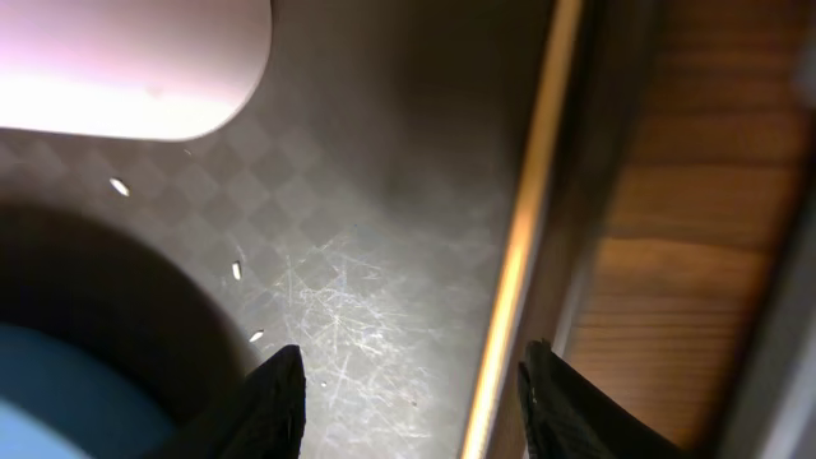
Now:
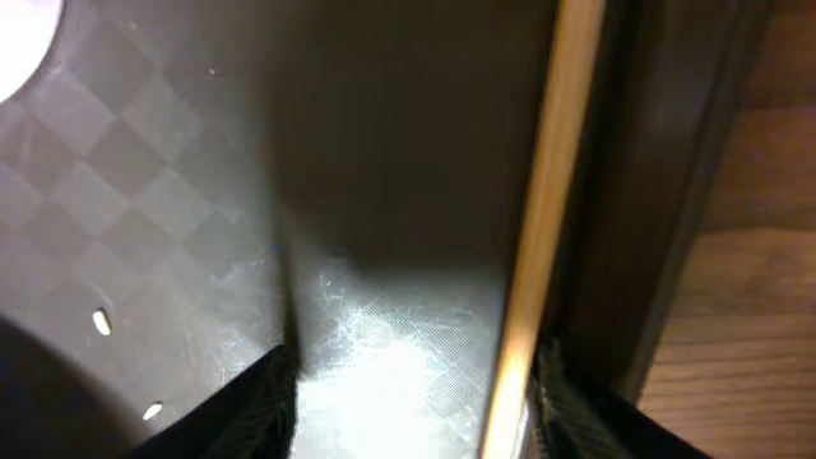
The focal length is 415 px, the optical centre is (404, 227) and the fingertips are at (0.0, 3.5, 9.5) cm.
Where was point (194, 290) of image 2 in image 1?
[300, 253]
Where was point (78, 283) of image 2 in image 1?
[226, 243]
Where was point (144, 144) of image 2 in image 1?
[288, 161]
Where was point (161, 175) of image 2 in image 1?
[294, 177]
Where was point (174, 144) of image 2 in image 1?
[305, 162]
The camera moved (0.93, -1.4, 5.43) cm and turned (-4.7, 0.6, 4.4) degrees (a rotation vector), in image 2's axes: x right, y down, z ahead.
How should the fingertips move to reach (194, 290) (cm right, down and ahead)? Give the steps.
In image 1: (300, 253)
Lens distortion: small
With the camera's turn undone = (300, 253) rotated by (4.7, -0.6, -4.4) degrees = (297, 227)
Disparity in x = 297 − 194 = 103 px
Pixels from centre = 297 − 404 = -107 px
Depth = (focal length × move right − pixels from centre × move ahead) / disparity = (415 × 0.93 − (-107) × 5.43) / 103 = (385.95 − (-581.01)) / 103 = 966.96 / 103 = 9.4 cm
Right of the camera = (x − centre x) × depth / focal length = (194 − 404) × 9.4 / 415 = -4.8 cm
Down from the camera = (y − centre y) × depth / focal length = (290 − 227) × 9.4 / 415 = 1.4 cm
From the fingertips = (right, down, depth) − fingertips = (-4.8, 1.4, 9.4) − (0.0, 3.5, 9.5) = (-4.8, -2.1, -0.1) cm
If I closed now, would that point be between the fingertips? no
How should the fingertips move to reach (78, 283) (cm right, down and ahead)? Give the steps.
In image 1: (226, 243)
Lens distortion: small
With the camera's turn undone = (226, 243) rotated by (4.7, -0.6, -4.4) degrees = (221, 223)
Disparity in x = 221 − 78 = 143 px
Pixels from centre = 221 − 404 = -183 px
Depth = (focal length × move right − pixels from centre × move ahead) / disparity = (415 × 0.93 − (-183) × 5.43) / 143 = (385.95 − (-993.69)) / 143 = 1379.64 / 143 = 9.6 cm
Right of the camera = (x − centre x) × depth / focal length = (78 − 404) × 9.6 / 415 = -7.5 cm
Down from the camera = (y − centre y) × depth / focal length = (283 − 227) × 9.6 / 415 = 1.3 cm
From the fingertips = (right, down, depth) − fingertips = (-7.5, 1.3, 9.6) − (0.0, 3.5, 9.5) = (-7.5, -2.2, 0.1) cm
If I closed now, would that point be between the fingertips? no
